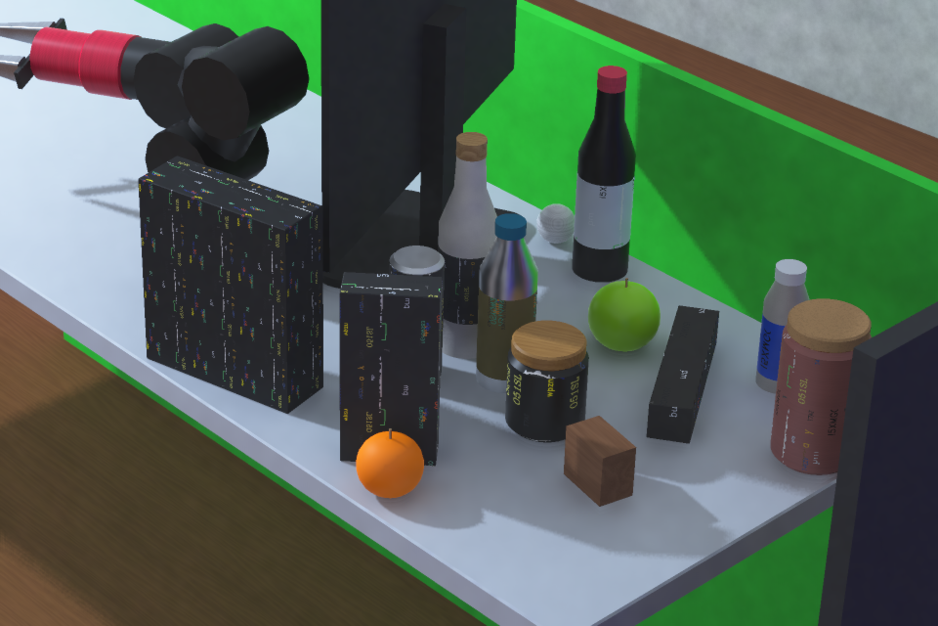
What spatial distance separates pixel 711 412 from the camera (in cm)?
233.4

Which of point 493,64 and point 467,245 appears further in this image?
point 493,64

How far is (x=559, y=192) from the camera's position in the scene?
2897mm

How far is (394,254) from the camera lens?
2.311m

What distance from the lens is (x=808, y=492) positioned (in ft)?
7.291

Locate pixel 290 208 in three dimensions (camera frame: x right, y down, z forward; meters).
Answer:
(-0.166, -0.097, 2.241)

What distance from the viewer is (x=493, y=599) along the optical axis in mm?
2079

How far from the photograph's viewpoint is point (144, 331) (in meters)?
2.435

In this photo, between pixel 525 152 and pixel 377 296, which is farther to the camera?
pixel 525 152

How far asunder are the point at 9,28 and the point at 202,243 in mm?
503

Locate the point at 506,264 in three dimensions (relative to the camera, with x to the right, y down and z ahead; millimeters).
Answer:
(36, -46, 2288)

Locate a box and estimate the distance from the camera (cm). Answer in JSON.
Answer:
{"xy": [390, 360], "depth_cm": 218.5}

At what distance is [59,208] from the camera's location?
8.696 ft

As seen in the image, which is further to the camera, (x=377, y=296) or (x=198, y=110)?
(x=198, y=110)

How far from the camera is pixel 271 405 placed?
7.603 ft

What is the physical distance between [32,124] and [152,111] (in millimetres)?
345

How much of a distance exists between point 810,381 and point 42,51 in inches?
36.33

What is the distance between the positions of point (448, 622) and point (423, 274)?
113.6 cm

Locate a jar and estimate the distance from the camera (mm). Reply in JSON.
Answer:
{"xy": [546, 380], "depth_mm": 2238}
